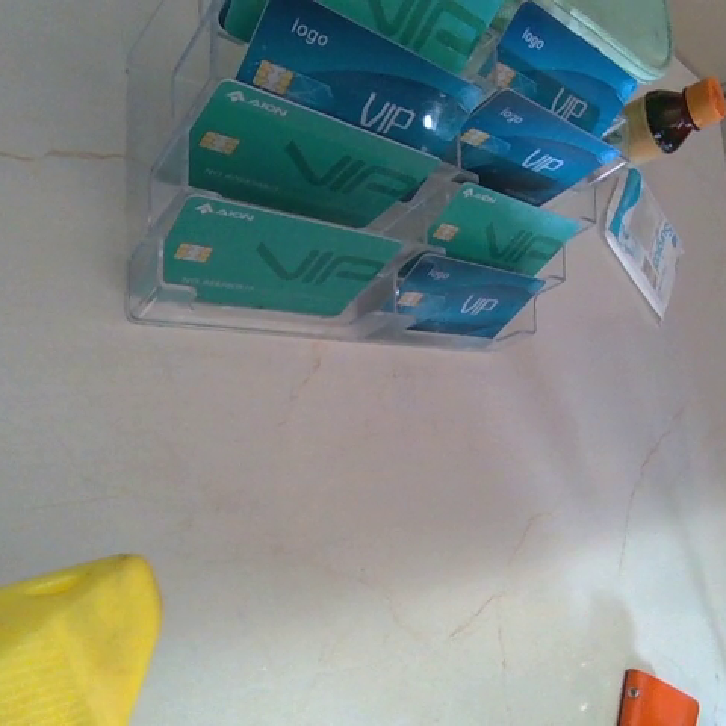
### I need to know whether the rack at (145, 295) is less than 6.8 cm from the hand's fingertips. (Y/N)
N.

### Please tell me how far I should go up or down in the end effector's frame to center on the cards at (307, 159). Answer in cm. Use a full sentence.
The up/down offset of the cards at (307, 159) from the tool axis, in gripper coordinates, is 4.6 cm up.

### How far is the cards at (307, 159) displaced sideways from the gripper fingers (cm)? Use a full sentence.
Measured left/right from the fingertips, the cards at (307, 159) sits 5.0 cm left.

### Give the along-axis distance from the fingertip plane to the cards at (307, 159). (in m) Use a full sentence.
The forward distance from the fingertips along the tool axis to the cards at (307, 159) is 0.145 m.

